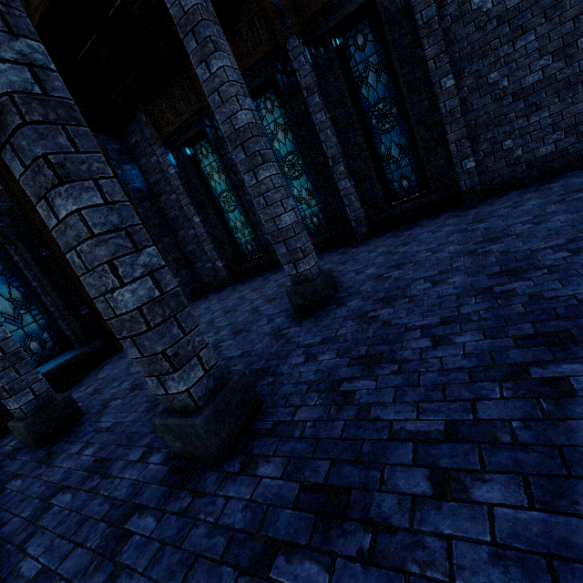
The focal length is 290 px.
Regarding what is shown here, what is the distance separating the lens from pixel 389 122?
808 cm

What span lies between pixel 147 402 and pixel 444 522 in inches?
170

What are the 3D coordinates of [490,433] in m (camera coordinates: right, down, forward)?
(1.25, 0.89, 1.83)

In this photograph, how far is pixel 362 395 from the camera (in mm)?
2631

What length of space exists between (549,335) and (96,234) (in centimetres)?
364

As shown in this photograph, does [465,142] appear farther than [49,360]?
No

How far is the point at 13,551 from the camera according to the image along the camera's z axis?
8.72 ft

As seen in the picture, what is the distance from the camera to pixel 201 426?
2.43m

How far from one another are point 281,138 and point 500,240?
734 centimetres

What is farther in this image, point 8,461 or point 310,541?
point 8,461

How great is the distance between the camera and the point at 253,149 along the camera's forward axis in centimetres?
453

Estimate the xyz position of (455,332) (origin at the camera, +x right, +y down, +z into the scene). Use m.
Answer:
(1.63, 0.41, 2.91)

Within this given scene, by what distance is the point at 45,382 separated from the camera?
484 centimetres

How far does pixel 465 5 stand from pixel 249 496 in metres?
9.64

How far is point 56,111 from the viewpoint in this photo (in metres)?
2.13

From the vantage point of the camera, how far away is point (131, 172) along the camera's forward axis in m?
11.4

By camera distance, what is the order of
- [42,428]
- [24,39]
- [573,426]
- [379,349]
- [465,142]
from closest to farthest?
[573,426]
[24,39]
[379,349]
[42,428]
[465,142]

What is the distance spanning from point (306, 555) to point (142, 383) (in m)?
4.73

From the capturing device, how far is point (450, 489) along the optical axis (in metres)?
1.63

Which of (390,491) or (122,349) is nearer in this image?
(390,491)

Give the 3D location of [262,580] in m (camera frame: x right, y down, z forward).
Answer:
(-0.16, 1.59, 1.60)

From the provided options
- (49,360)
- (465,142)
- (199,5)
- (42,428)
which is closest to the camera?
(199,5)

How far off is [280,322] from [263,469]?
3177 millimetres
